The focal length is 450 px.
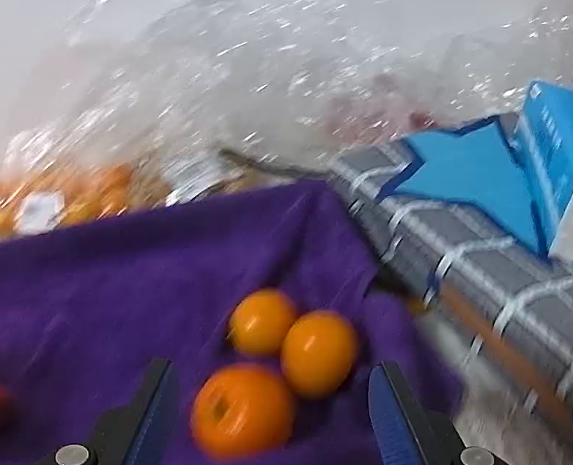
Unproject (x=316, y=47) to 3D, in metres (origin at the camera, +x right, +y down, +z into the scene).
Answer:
(0.029, -0.176, 0.405)

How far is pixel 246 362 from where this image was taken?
22.5 centimetres

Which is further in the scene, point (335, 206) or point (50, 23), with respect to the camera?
point (50, 23)

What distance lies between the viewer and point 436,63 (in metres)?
0.414

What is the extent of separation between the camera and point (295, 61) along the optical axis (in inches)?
16.02

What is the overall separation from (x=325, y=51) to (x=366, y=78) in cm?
4.7

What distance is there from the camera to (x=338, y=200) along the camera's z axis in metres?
0.296

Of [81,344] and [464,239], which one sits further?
[81,344]

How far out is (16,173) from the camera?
408 millimetres

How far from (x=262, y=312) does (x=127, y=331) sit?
3.78 inches

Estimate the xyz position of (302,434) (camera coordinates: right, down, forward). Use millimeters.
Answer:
(7, 90, 188)

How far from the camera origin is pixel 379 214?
264mm

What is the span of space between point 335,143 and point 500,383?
0.766 feet

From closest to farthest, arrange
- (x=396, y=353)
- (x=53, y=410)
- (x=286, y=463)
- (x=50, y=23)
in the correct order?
(x=286, y=463)
(x=396, y=353)
(x=53, y=410)
(x=50, y=23)

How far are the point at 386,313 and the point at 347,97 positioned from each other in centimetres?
25.9

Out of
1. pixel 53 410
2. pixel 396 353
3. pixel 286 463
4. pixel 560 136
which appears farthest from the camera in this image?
pixel 560 136

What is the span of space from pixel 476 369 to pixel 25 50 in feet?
1.612

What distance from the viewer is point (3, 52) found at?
38.6cm

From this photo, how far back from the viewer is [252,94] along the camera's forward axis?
0.403 metres

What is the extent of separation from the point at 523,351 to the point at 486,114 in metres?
0.277

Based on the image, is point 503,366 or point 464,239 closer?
point 503,366

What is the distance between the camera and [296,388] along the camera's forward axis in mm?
193

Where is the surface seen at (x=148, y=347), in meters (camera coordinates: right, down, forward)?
(-0.081, 0.067, 0.249)
